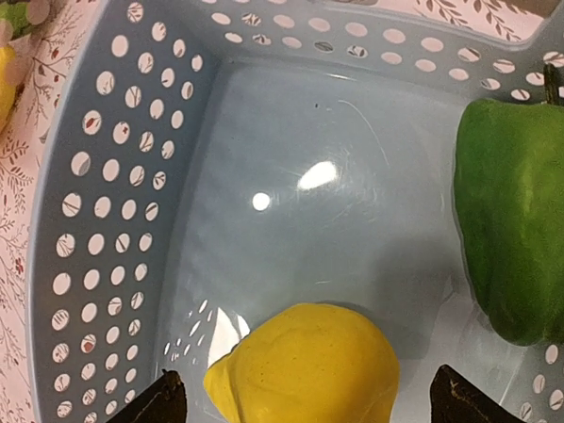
**gripper has to go left to reach the green pepper at x=529, y=184?**
No.

**How deep is the light-blue basket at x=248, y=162 relative to the fingertips, in the gripper's pointing direction? Roughly is fine.**
9 centimeters.

**L/R offset to the light-blue basket from the tips? Roughly is fine.**
Left: 3 centimeters.

